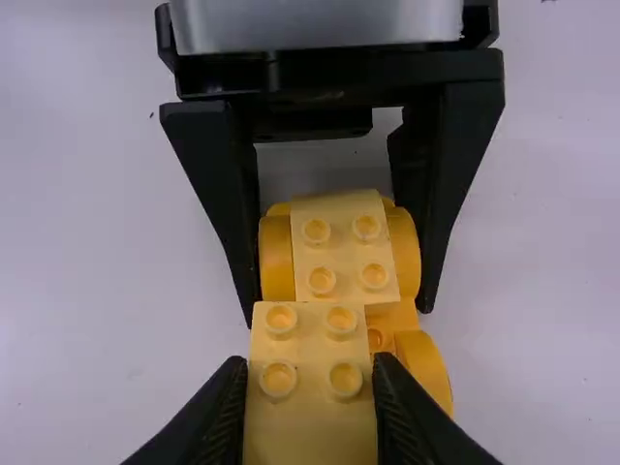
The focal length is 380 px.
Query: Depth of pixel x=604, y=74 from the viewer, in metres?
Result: 0.206
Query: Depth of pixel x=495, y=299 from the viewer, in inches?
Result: 6.1
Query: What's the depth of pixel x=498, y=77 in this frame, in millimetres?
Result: 106
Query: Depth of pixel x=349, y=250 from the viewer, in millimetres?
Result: 122
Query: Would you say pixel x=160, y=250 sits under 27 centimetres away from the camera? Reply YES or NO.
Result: YES
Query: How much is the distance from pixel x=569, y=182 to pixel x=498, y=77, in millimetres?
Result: 102
